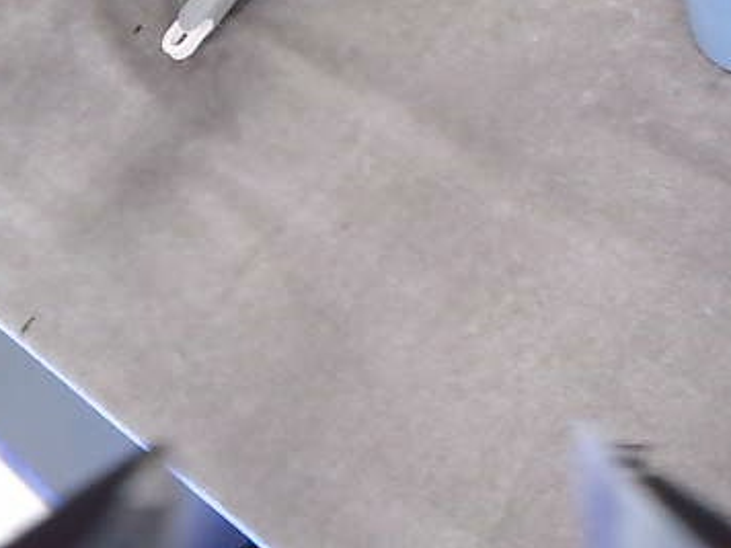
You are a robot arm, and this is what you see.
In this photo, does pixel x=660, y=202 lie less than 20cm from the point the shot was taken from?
no
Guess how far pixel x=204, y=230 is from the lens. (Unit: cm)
About 40.6cm.
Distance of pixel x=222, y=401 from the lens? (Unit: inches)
It's about 14.7in away.
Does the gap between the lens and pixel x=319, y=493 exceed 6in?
yes
